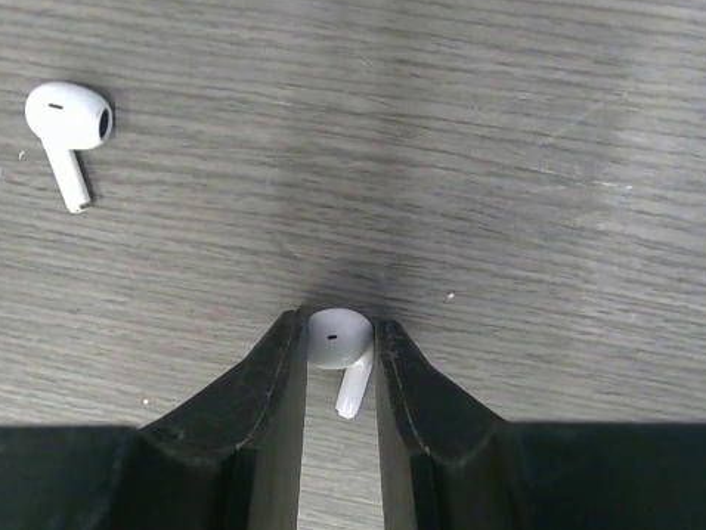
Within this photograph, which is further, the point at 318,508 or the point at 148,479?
the point at 318,508

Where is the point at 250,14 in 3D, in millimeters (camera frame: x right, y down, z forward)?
(-23, -57, 130)

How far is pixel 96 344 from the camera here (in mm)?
162

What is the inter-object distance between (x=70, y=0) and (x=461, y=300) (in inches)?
4.64

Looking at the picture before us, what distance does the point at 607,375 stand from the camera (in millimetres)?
147

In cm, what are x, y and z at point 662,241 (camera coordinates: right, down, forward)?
(7.3, -0.6, 13.5)

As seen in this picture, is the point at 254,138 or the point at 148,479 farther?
the point at 254,138

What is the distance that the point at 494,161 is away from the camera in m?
0.134

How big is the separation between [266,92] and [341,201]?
3.1 centimetres

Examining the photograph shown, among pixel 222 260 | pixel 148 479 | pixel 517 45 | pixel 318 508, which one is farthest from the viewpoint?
pixel 318 508

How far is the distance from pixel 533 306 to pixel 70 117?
0.390ft

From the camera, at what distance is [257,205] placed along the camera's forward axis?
0.144 metres

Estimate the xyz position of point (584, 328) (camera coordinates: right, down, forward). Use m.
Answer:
(0.058, 0.016, 0.144)

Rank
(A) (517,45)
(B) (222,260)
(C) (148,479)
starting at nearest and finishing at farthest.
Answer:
1. (C) (148,479)
2. (A) (517,45)
3. (B) (222,260)

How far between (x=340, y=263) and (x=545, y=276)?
0.166ft

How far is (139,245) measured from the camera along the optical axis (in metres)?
0.151

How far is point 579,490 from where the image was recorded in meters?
0.032

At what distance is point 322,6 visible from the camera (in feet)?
0.420

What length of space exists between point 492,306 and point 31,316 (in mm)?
127

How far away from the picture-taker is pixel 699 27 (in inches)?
4.74

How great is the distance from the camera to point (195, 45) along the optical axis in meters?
0.134

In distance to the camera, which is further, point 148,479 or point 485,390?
point 485,390
